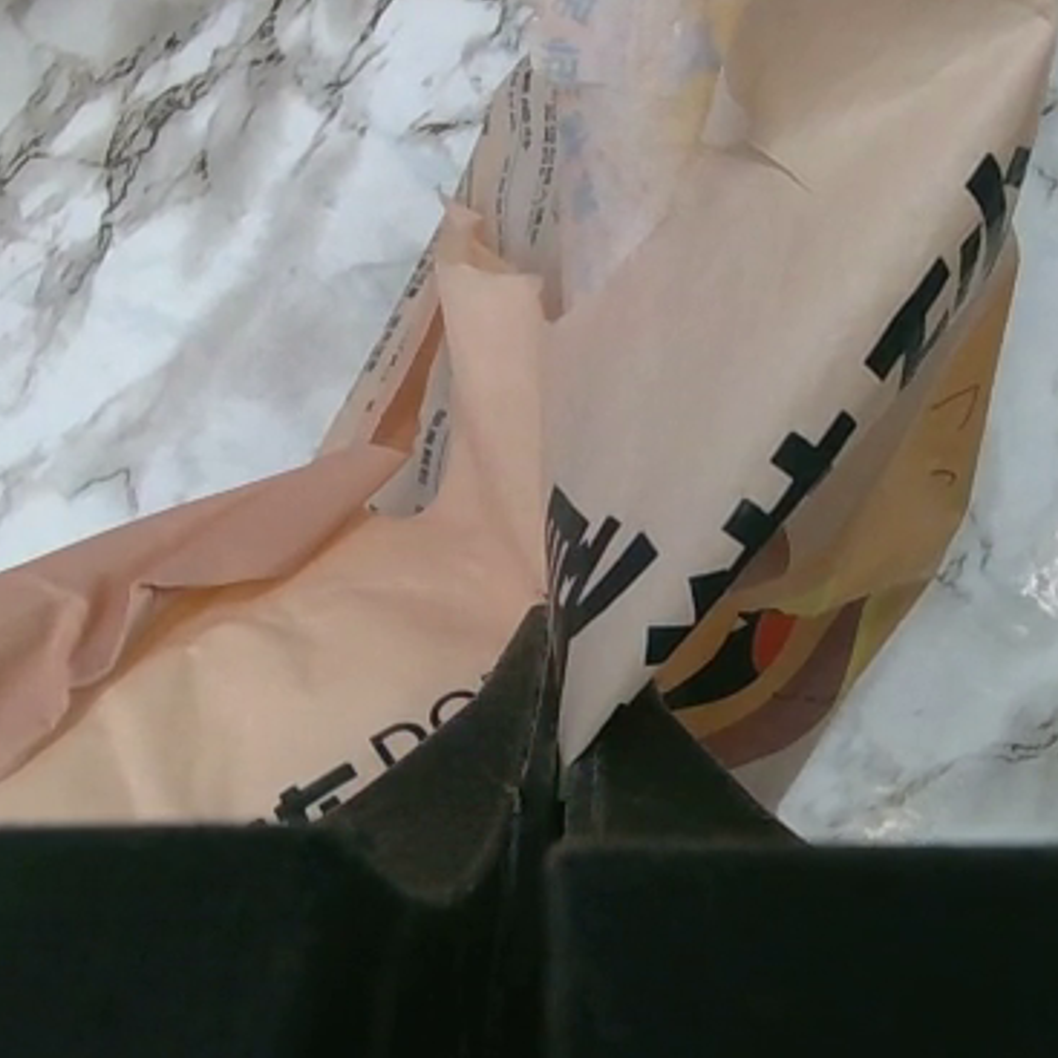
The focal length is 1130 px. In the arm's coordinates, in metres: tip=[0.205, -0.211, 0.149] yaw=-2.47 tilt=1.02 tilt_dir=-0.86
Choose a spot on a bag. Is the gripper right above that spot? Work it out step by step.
Bag: at (768, 223)
Going straight down, the gripper lands at: (639, 645)
Error right in the image: about 0.022 m
Error up in the image: about 0.035 m
Image right, in the arm's axes = (cos(yaw), sin(yaw)) = (cos(-2.47), sin(-2.47)) = (-0.783, -0.622)
Image up, in the arm's axes = (-sin(yaw), cos(yaw)) = (0.622, -0.783)
Move = error right * image right + error up * image up = 0.022 * (-0.783, -0.622) + 0.035 * (0.622, -0.783) = (0.005, -0.041) m
New position = tip + move = (0.205, -0.211) + (0.005, -0.041) = (0.210, -0.252) m
Distance to move = sqrt(0.005^2 + (-0.041)^2) = 0.041 m
Lined up (within 0.02 m)? 0.041 >= 0.02, so no
